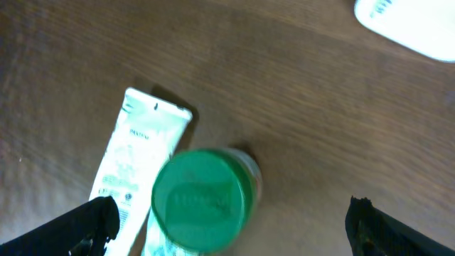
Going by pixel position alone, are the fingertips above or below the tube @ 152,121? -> below
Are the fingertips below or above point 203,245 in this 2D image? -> above
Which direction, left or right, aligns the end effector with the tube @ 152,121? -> left
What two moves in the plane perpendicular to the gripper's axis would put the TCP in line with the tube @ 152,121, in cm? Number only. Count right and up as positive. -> (-7.5, -2.1)
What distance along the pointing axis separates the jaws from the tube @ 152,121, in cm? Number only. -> 14.4
